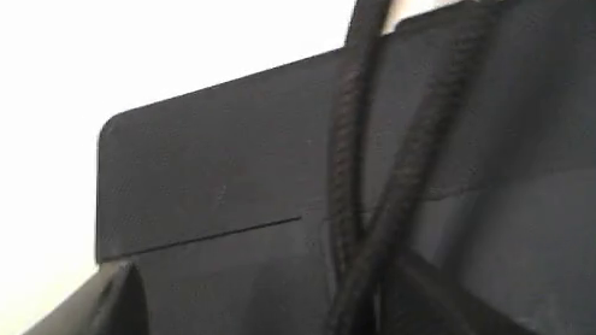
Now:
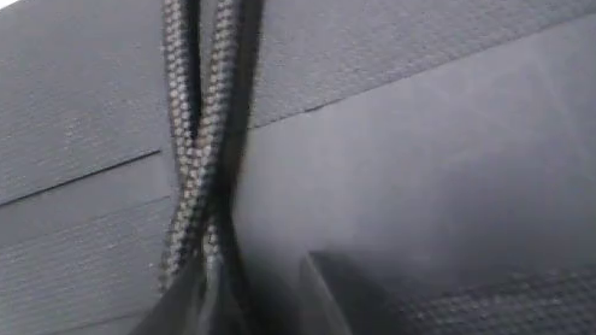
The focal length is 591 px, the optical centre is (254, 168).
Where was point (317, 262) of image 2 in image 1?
on the gripper
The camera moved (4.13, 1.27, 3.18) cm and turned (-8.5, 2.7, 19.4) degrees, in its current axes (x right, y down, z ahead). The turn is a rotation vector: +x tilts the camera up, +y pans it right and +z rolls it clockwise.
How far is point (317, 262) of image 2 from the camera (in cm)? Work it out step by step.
Match in image 1: it moves with the camera, so can't triangulate
Depth by eye ≈ 11.2 cm
